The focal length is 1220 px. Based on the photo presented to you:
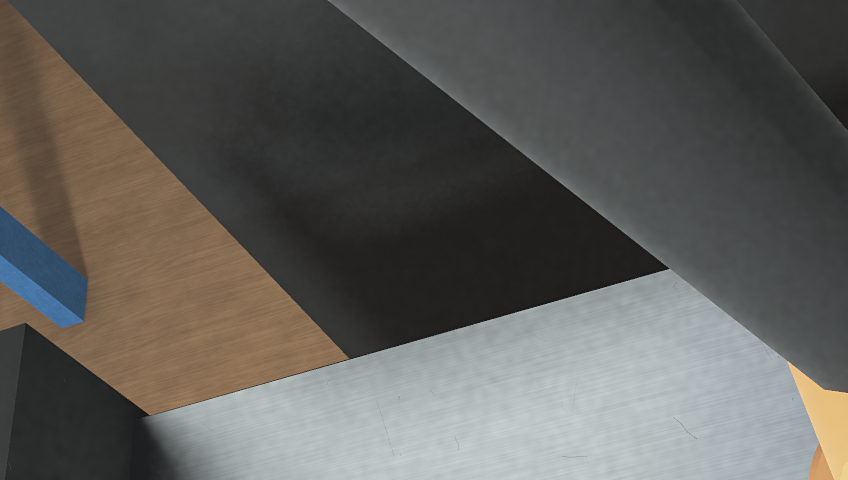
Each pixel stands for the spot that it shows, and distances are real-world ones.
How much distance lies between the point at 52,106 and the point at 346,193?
1.570 metres

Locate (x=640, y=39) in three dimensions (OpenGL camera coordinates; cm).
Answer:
(4.4, 4.1, -24.9)

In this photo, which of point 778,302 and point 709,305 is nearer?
point 778,302

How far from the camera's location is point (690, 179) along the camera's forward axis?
280 mm

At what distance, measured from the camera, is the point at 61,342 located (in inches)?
80.34

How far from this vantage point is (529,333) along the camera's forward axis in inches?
26.82

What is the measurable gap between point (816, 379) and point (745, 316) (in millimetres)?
59

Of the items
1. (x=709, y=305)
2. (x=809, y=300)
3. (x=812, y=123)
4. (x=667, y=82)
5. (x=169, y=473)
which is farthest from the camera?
(x=169, y=473)

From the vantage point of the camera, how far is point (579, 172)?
27.8 cm

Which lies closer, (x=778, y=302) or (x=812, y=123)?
(x=812, y=123)

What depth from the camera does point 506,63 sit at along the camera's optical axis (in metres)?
0.242

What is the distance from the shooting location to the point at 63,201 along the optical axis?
7.319 ft

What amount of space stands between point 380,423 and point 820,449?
245 mm

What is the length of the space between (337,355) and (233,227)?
0.809 meters

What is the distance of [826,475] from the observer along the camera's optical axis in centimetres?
54.1

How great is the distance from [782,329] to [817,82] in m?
0.632

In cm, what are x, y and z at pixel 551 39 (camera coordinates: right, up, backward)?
(2.5, 3.9, -23.9)

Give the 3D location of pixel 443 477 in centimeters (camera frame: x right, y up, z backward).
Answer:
(1.0, -12.7, -65.4)

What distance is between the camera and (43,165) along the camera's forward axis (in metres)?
2.309

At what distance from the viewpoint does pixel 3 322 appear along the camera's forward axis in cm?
212.1

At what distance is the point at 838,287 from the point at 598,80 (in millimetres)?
118

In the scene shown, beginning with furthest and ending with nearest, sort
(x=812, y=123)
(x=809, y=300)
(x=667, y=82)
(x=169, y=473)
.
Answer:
(x=169, y=473)
(x=809, y=300)
(x=812, y=123)
(x=667, y=82)
